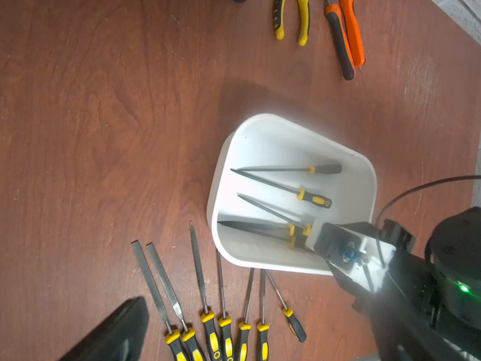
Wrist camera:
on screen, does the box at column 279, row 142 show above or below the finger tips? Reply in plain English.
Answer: The box at column 279, row 142 appears above the finger tips in the shot.
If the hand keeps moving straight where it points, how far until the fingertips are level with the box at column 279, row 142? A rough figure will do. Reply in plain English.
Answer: In the gripper's forward direction, the gap from the tips to the box at column 279, row 142 measures 0.27 metres.
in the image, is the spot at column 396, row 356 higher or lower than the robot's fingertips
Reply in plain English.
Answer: The spot at column 396, row 356 is lower in the image.
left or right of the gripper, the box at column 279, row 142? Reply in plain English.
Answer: Measured against the claw, the box at column 279, row 142 lies right.
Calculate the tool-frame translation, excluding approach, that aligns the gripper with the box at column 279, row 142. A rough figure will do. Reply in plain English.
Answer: The alignment correction needed for the box at column 279, row 142 in the tool frame is 0.03 metres right and 0.04 metres down.
